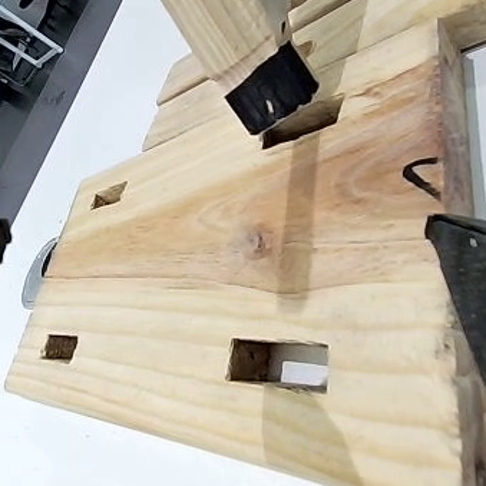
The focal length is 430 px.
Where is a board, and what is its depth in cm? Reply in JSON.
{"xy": [217, 251], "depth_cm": 17.7}
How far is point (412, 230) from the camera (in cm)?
12.2
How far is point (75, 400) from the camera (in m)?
0.20
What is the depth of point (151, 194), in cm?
23.6
